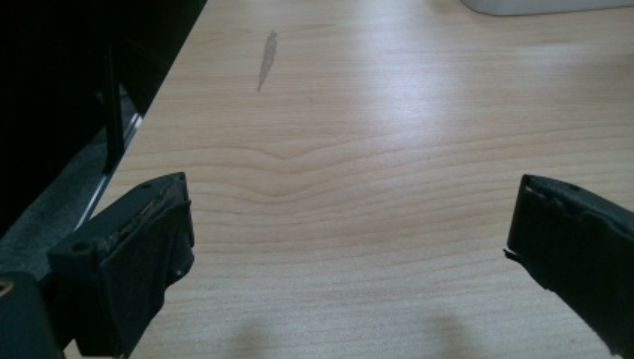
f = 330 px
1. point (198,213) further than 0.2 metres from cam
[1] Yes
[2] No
2
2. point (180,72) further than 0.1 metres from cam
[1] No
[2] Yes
2
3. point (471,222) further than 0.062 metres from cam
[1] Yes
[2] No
1
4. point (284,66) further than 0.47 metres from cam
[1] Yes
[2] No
2
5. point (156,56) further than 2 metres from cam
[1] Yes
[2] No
2
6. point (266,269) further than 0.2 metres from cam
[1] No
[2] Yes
1
